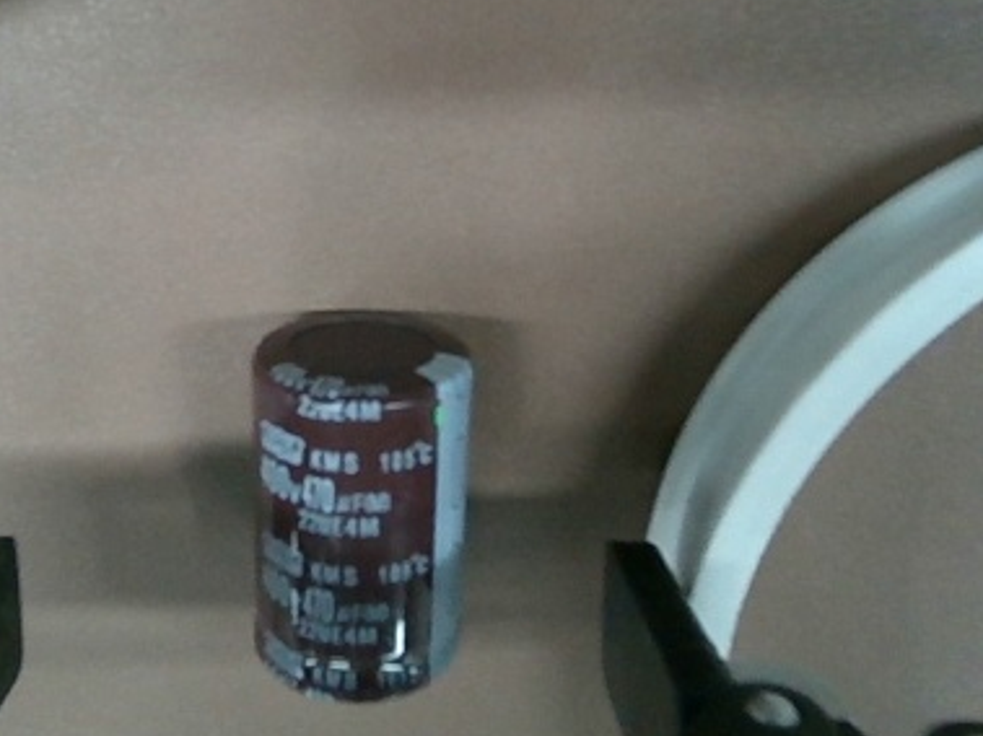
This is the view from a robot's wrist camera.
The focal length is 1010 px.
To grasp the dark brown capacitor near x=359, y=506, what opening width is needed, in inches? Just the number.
1
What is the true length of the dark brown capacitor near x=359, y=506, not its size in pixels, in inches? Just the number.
2
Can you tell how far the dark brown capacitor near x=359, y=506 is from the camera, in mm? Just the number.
129
